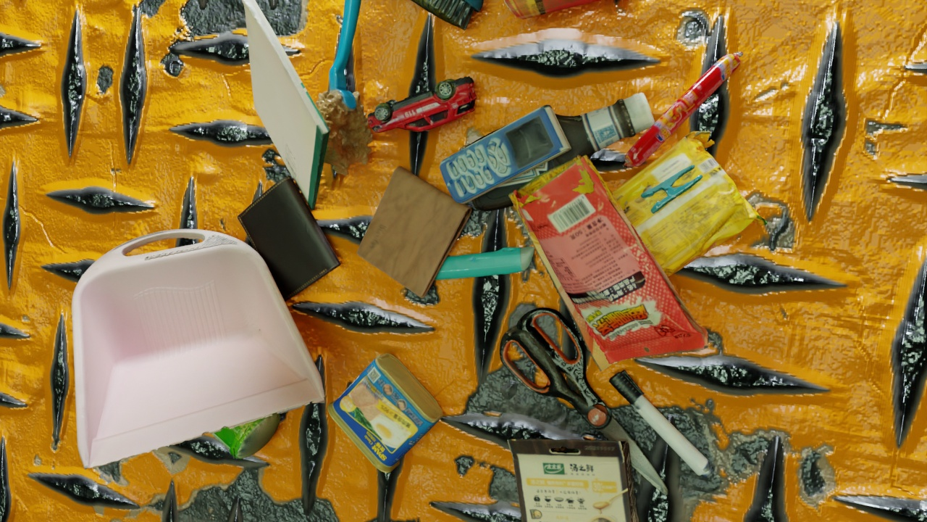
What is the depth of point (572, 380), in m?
0.670
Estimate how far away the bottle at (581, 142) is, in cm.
67.1
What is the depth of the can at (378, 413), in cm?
73.7
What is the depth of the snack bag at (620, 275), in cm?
62.8
